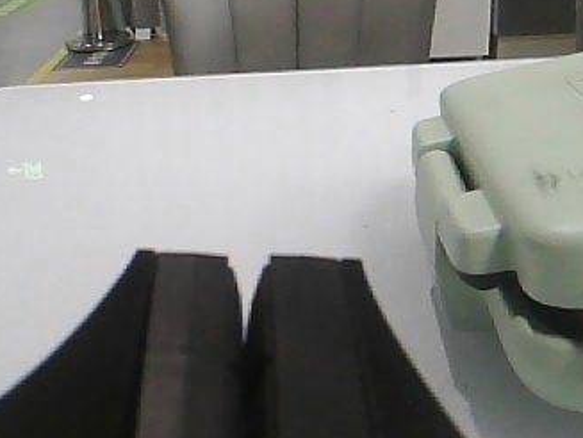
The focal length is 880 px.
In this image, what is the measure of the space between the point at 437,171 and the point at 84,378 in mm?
401

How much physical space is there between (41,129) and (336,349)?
74.9 cm

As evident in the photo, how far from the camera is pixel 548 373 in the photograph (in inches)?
14.52

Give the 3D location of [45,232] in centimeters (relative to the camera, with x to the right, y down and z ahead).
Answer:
(-17.1, 0.9, 60.7)

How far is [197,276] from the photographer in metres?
0.11

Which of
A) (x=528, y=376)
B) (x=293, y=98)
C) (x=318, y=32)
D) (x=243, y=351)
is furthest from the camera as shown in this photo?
(x=318, y=32)

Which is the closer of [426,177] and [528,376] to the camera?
[528,376]

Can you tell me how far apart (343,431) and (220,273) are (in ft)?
0.11

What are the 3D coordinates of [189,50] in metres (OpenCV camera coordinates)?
(-0.172, -0.285, 1.463)

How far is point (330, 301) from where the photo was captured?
105mm

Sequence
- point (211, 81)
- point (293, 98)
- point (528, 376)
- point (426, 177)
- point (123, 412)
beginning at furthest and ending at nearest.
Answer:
point (211, 81) > point (293, 98) > point (426, 177) > point (528, 376) > point (123, 412)

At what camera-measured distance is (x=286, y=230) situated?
1.951 ft

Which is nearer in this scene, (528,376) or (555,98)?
(528,376)

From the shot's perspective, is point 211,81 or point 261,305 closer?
point 261,305

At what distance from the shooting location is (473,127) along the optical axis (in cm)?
47.9

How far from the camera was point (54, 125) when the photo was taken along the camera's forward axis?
80.8 centimetres

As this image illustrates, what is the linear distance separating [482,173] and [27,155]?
1.459 ft

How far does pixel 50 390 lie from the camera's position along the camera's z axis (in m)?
0.08

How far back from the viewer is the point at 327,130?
2.490 feet

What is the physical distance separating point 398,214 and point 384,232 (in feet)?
0.10

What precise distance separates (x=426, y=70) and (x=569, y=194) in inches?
21.39

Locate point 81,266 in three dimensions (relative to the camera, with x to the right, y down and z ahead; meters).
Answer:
(-0.134, 0.030, 0.561)

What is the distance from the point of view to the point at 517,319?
38.0 centimetres
